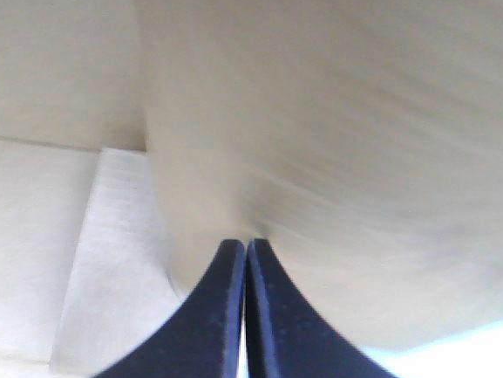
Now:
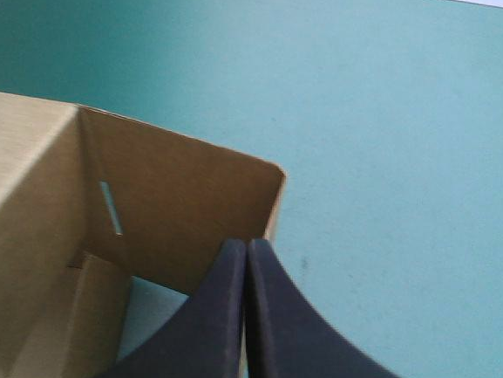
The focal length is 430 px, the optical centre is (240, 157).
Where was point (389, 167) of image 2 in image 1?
out of view
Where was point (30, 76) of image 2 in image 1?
out of view
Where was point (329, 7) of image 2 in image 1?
out of view
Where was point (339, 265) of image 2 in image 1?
out of view
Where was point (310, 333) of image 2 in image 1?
on the gripper
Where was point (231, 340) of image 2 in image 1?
on the gripper
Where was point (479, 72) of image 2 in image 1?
out of view
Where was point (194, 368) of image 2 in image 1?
on the gripper
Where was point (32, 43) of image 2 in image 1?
out of view
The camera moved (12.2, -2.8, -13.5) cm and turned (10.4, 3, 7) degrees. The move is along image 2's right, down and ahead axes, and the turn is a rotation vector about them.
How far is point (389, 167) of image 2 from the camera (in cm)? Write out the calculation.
Match in image 1: out of view, so can't triangulate
Depth ~ 42.6 cm
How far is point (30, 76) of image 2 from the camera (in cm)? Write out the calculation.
Match in image 1: out of view, so can't triangulate
Depth ~ 45.0 cm
